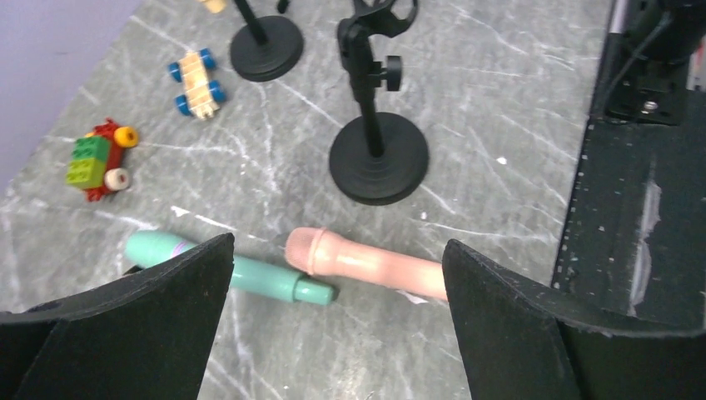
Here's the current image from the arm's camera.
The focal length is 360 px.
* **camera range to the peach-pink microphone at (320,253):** 0.346 metres
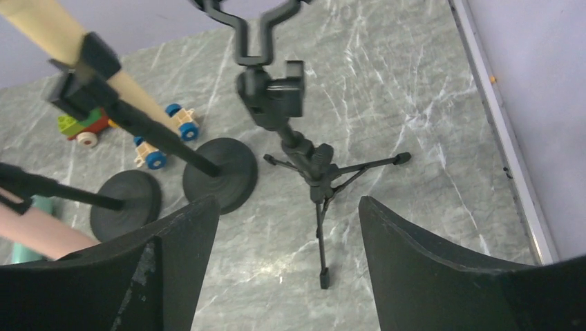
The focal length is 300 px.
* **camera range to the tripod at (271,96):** 0.155 metres
